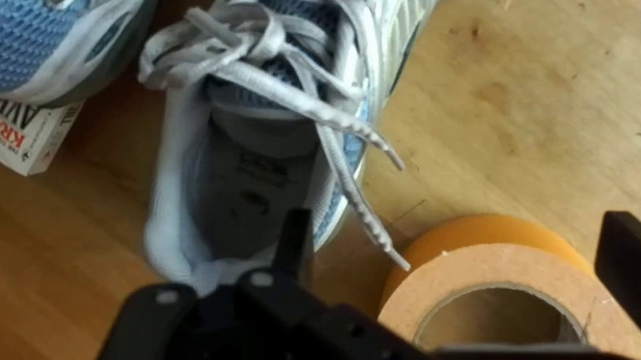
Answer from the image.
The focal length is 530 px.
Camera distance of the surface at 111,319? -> approximately 0.336 m
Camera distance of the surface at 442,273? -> approximately 0.237 m
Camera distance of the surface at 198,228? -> approximately 0.240 m
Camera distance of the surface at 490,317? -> approximately 0.287 m
